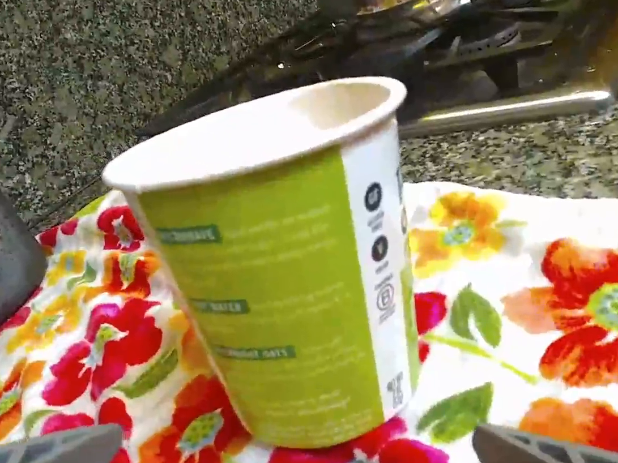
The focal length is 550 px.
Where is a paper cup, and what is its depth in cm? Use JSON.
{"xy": [268, 201], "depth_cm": 12.3}
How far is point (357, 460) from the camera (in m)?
0.164
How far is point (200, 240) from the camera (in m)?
0.132
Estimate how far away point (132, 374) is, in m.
0.262
